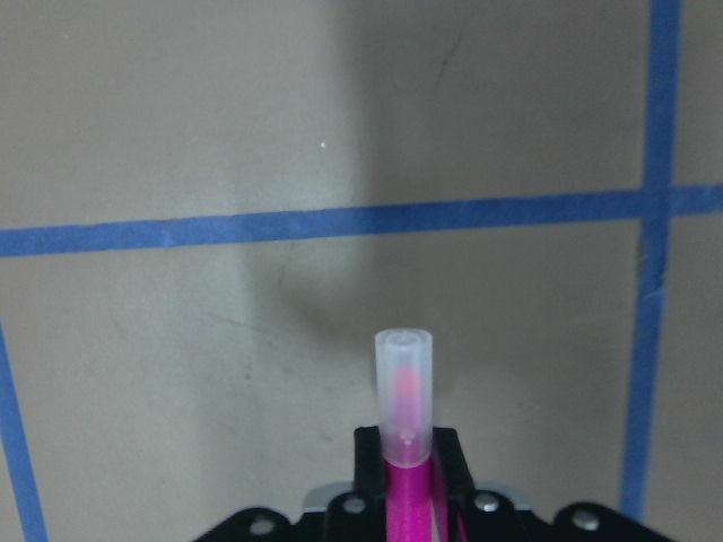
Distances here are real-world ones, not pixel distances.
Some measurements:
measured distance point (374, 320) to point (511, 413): 7 centimeters
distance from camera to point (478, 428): 21 centimeters
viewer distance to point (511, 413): 21 centimeters
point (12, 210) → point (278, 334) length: 11 centimeters
